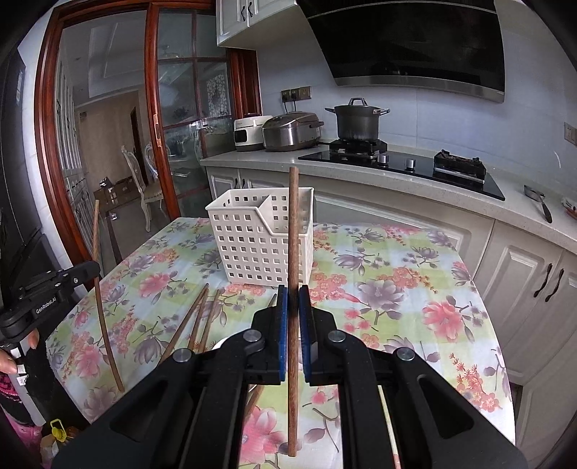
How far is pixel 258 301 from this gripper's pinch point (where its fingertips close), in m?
0.228

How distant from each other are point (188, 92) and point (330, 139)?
105.1cm

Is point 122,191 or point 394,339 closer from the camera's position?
point 394,339

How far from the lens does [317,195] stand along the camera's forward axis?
84.6 cm

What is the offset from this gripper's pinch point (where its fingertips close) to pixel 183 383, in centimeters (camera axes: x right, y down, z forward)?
(-3.2, 0.5, -8.1)

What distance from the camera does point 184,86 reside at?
115.0 centimetres

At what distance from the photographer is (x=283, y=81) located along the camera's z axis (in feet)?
4.265

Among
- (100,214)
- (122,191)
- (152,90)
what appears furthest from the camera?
(122,191)

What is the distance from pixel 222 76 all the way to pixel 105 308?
68.32 inches

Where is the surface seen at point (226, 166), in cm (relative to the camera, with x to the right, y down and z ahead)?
(-34.5, -39.4, 113.6)

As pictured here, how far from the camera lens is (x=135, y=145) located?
4.303m

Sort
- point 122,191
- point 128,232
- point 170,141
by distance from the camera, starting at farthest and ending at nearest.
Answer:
point 122,191 → point 128,232 → point 170,141

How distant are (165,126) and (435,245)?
157.1 centimetres

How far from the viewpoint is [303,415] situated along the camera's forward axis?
0.182 m

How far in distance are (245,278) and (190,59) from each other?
1.646m

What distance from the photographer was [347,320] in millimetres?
297

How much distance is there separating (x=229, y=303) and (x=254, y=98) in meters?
1.670

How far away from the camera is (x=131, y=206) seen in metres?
3.544

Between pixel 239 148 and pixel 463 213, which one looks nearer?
pixel 463 213

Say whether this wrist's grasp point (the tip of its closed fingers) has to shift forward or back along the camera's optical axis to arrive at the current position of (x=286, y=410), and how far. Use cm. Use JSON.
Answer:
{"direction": "forward", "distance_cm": 6.0}

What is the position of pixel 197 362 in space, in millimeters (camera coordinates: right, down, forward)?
(-31, 41, 61)

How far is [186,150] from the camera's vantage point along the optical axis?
1.369 metres

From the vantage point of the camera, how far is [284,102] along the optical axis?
1383 millimetres

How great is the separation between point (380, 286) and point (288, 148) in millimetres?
967

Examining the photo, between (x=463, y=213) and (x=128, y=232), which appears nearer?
(x=463, y=213)

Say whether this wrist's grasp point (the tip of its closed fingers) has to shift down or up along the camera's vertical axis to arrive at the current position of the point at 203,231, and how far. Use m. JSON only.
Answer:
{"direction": "up", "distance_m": 0.057}

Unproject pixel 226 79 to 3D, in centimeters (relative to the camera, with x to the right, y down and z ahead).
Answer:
(-49.8, -124.7, 137.2)
